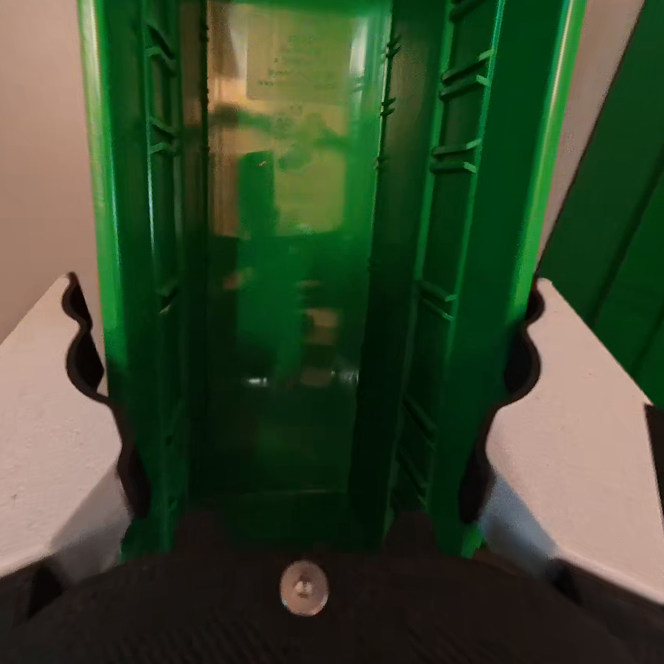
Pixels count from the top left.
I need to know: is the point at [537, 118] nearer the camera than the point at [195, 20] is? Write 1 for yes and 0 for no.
1

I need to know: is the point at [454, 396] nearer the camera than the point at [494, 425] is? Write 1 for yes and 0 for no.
0

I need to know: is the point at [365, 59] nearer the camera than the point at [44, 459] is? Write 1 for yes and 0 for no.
0

